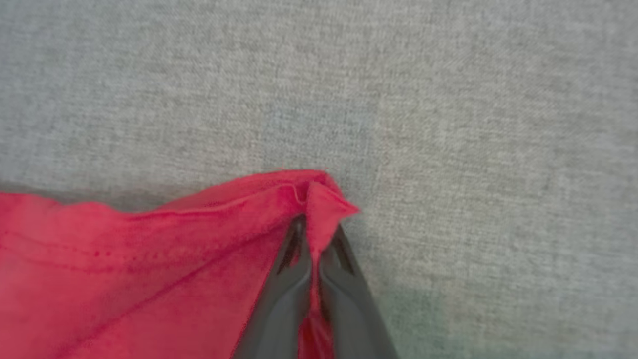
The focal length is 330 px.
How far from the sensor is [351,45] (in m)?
0.118

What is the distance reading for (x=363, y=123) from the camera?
0.116m

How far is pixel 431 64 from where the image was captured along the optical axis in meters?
0.115

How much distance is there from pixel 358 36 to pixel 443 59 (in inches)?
1.19

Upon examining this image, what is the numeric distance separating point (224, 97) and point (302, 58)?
31 millimetres

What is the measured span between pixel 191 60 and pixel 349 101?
0.061 m

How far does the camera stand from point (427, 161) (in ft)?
0.369

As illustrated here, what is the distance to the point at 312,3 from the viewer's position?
0.387 feet

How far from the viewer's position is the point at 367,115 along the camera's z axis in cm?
11.6

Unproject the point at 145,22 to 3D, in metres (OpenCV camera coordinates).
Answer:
(-0.066, -0.059, 0.122)

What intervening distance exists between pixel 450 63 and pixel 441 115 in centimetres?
1.8

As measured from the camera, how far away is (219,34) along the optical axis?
12.0 cm

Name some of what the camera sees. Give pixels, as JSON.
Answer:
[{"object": "garment", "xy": [77, 303]}, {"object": "grey counter", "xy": [477, 89]}]

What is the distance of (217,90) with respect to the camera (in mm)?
119

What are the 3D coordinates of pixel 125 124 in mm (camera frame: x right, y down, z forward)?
(-72, -21, 119)
